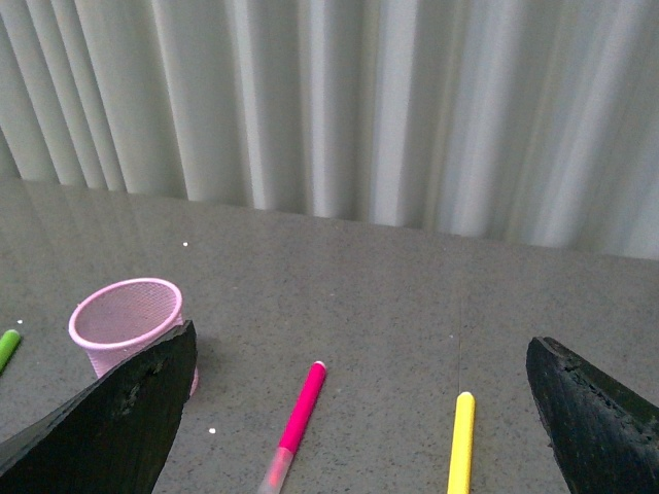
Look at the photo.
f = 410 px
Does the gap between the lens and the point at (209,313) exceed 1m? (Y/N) N
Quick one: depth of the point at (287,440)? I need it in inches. 13.2in
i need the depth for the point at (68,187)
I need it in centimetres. 80.5cm
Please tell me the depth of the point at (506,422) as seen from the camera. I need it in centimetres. 35.9cm
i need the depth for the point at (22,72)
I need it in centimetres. 71.9cm
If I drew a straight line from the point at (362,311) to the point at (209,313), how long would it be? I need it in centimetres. 18.2cm
